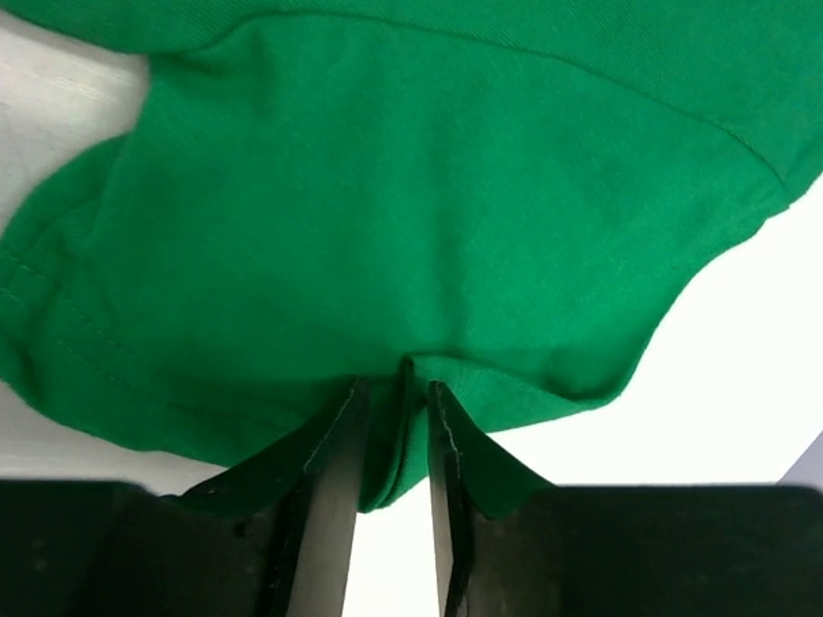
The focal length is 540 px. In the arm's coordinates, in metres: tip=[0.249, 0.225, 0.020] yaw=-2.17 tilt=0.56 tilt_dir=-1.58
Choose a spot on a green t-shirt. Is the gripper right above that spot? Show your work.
Green t-shirt: pixel (471, 194)
Spot straight below the gripper: (388, 383)
Error right in the image ≈ 0.024 m
Error up in the image ≈ 0.052 m
Image right, in the arm's axes = (cos(yaw), sin(yaw)) = (cos(-2.17), sin(-2.17)) = (-0.564, -0.826)
Image up, in the arm's axes = (-sin(yaw), cos(yaw)) = (0.826, -0.564)
Move = error right · image right + error up · image up = 0.024 · (-0.564, -0.826) + 0.052 · (0.826, -0.564) = (0.029, -0.049) m
Goal = tip + move = (0.249, 0.225) + (0.029, -0.049) = (0.278, 0.176) m
Distance to move = √(0.029² + (-0.049)²) = 0.057 m
Lined up (within 0.02 m)? 0.057 ≥ 0.02, so no
